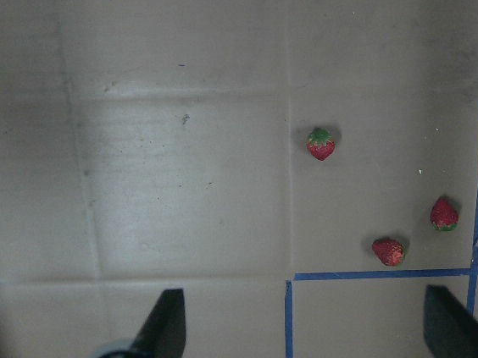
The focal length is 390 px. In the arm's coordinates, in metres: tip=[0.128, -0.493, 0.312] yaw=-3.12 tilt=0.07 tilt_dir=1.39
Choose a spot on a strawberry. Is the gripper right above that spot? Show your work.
Strawberry: at (320, 145)
Where the gripper would land: (287, 160)
Gap right in the image ≈ 0.036 m
Gap up in the image ≈ 0.021 m
Image right, in the arm's axes = (cos(yaw), sin(yaw)) = (cos(-3.12), sin(-3.12)) = (-1.000, -0.022)
Image up, in the arm's axes = (-sin(yaw), cos(yaw)) = (0.022, -1.000)
Move = gap right × image right + gap up × image up = 0.036 × (-1.000, -0.022) + 0.021 × (0.022, -1.000) = (-0.036, -0.022) m
Goal = tip + move = (0.128, -0.493) + (-0.036, -0.022) = (0.092, -0.515) m
Length of the move = √((-0.036)² + (-0.022)²) = 0.042 m
Lined up (within 0.02 m)? 0.042 ≥ 0.02, so no
